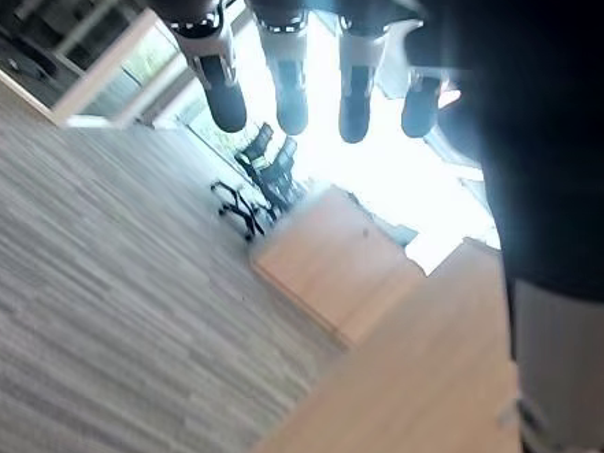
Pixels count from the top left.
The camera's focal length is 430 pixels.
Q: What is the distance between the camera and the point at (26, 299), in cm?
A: about 80.4 centimeters
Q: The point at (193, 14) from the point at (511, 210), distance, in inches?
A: about 3.5 inches
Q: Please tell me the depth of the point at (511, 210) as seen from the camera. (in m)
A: about 0.060 meters
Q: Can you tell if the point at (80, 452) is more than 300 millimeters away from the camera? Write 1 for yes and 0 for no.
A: 1
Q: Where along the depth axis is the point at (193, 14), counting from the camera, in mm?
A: about 106 millimeters
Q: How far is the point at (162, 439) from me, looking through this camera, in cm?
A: about 79.6 centimeters
